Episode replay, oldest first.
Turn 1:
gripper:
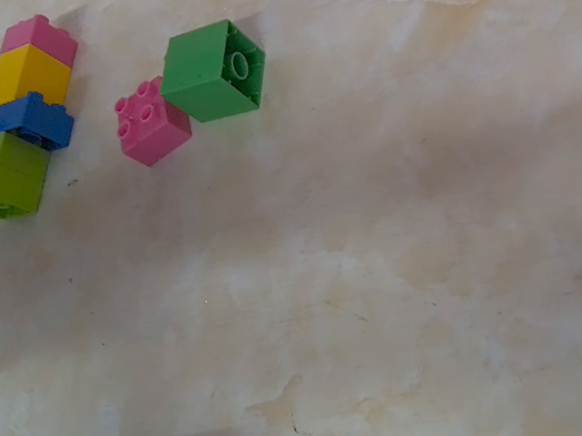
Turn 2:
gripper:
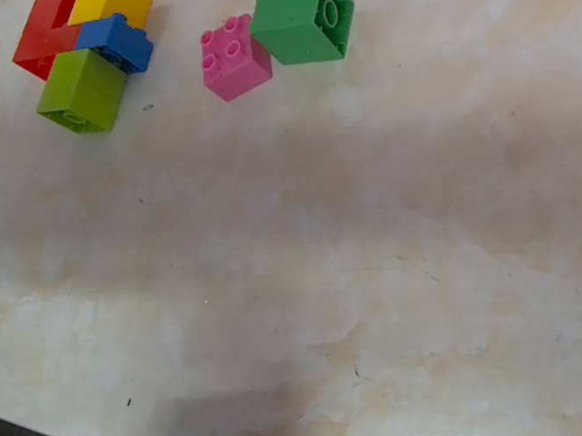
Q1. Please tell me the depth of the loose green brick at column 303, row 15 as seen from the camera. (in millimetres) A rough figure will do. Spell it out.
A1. two hundred eighty-two millimetres

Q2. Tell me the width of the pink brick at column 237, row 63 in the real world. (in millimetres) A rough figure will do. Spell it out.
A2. thirty-four millimetres

